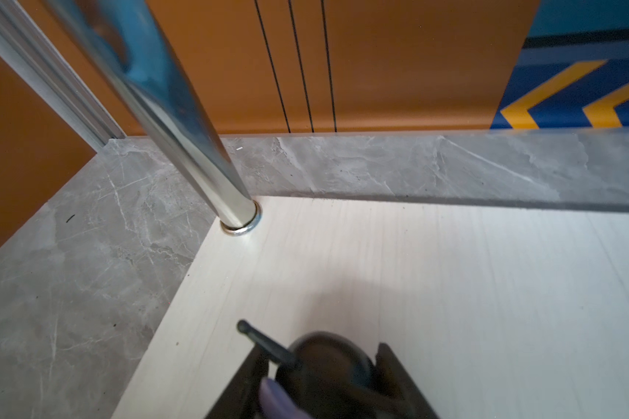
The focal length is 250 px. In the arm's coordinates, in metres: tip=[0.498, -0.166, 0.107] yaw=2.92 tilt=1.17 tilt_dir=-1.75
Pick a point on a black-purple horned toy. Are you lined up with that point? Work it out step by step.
Black-purple horned toy: at (328, 366)
Spot straight below the gripper: (322, 356)
Gap right in the image ≈ 0.004 m
Gap up in the image ≈ -0.007 m
Image right, in the arm's axes = (cos(yaw), sin(yaw)) = (cos(2.92), sin(2.92)) = (-0.976, 0.220)
Image up, in the arm's axes = (-sin(yaw), cos(yaw)) = (-0.220, -0.976)
Move = gap right × image right + gap up × image up = 0.004 × (-0.976, 0.220) + (-0.007) × (-0.220, -0.976) = (-0.002, 0.008) m
New position = tip + move = (0.498, -0.166) + (-0.002, 0.008) = (0.496, -0.158) m
Length of the move = √((-0.002)² + 0.008²) = 0.008 m
Lined up (within 0.02 m)? 0.008 < 0.02, so yes
